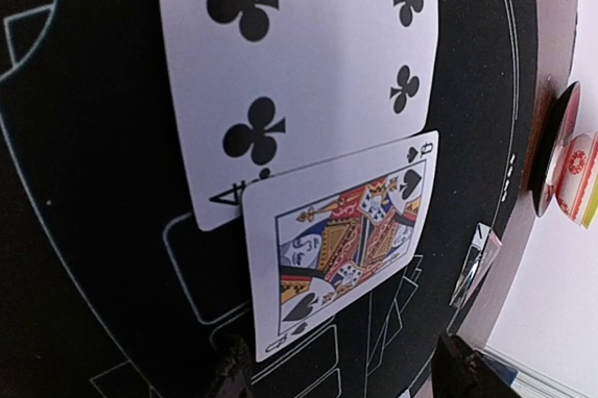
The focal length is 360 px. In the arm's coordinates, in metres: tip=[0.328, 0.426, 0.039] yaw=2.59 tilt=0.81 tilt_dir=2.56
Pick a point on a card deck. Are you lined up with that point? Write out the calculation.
Card deck: pixel (300, 26)
Going straight down, the gripper lands at: (297, 320)
Offset right in the picture ≈ 0.006 m
Offset up in the picture ≈ 0.086 m
Picture right, in the arm's axes = (cos(yaw), sin(yaw)) = (cos(2.59), sin(2.59)) = (-0.852, 0.524)
Picture up, in the arm's axes = (-sin(yaw), cos(yaw)) = (-0.524, -0.852)
Move = offset right * picture right + offset up * picture up = 0.006 * (-0.852, 0.524) + 0.086 * (-0.524, -0.852) = (-0.050, -0.070) m
Target = tip + move = (0.328, 0.426) + (-0.050, -0.070) = (0.278, 0.356) m
Length of the move = sqrt((-0.050)^2 + (-0.070)^2) = 0.086 m
Lined up (within 0.02 m)? 0.086 >= 0.02, so no
